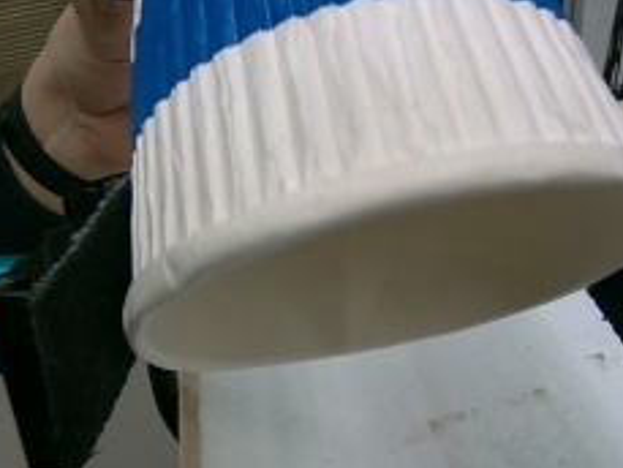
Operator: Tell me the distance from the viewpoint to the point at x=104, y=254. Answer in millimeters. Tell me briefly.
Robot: Looking through the camera, the point at x=104, y=254 is about 85 mm away.
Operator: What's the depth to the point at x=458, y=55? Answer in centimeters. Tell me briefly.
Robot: The distance between the lens and the point at x=458, y=55 is 5.8 cm.
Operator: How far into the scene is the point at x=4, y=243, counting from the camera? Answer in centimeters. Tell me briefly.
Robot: From where the picture was taken, the point at x=4, y=243 is about 28.8 cm away.
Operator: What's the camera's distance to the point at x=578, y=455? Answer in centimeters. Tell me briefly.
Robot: The camera is separated from the point at x=578, y=455 by 31.7 cm.
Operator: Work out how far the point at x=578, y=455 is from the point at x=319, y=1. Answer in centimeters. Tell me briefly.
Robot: The straight-line distance between the point at x=578, y=455 and the point at x=319, y=1 is 32.6 cm.
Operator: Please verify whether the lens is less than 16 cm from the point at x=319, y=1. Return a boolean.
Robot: True
